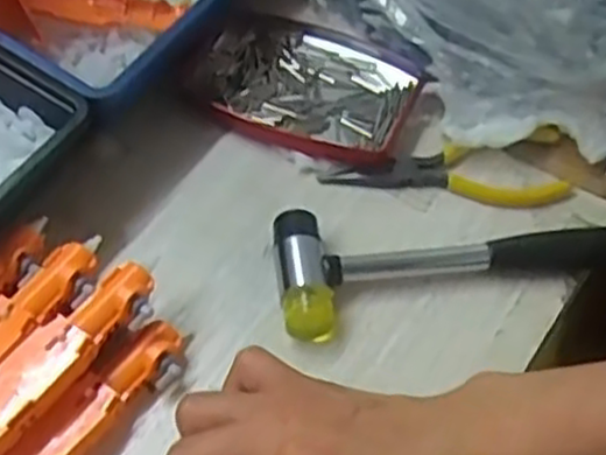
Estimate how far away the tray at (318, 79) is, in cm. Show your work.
Endpoints: (190, 59), (404, 123)
Actual size ~ 12.4 cm
Size in pixels = sqrt((404 - 190)**2 + (123 - 59)**2) = 223 px
Focal length ~ 860 px
Distance = focal length * actual size / size in pixels = 860 * 12.4 / 223 = 47.8 cm
